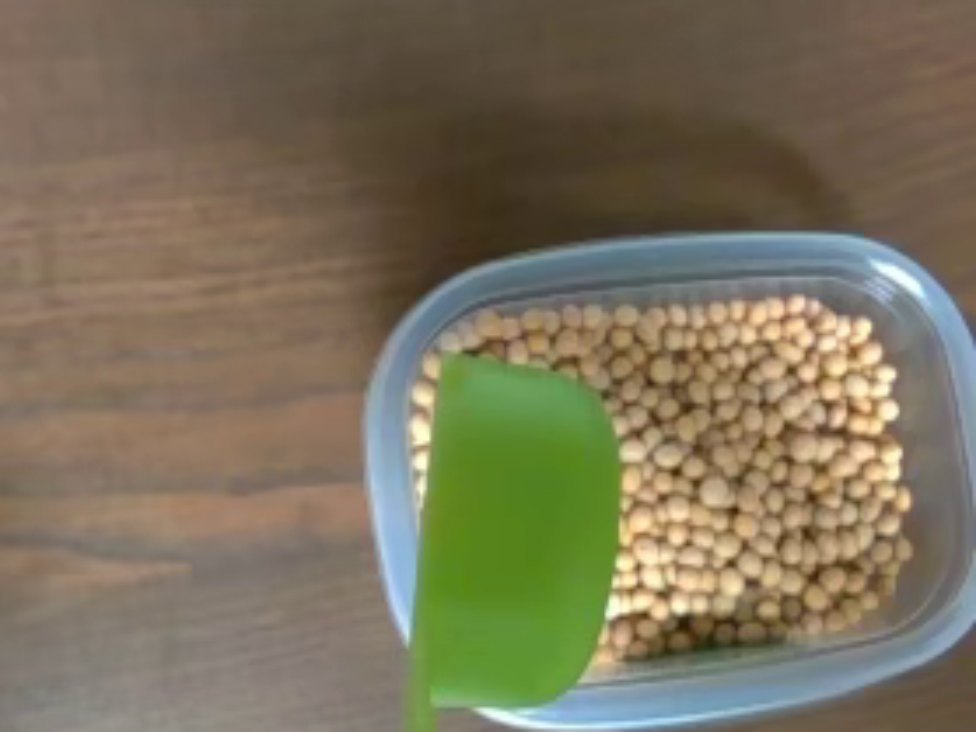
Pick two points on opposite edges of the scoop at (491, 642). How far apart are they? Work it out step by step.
Real size ≈ 2.0 cm
Opposite edges: (410, 635), (591, 652)
Apparent size = √((591 − 410)² + (652 − 635)²) = 182 px
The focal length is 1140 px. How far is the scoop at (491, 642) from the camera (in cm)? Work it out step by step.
Distance = focal length × real size / apparent size = 1140 × 2.0 / 182 = 12.5 cm
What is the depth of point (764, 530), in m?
0.30
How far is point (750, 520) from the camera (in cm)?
30.1
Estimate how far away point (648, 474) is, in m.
0.30
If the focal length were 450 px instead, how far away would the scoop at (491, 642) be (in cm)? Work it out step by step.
Distance = focal length × real size / apparent size = 450 × 2.0 / 182 = 4.9 cm
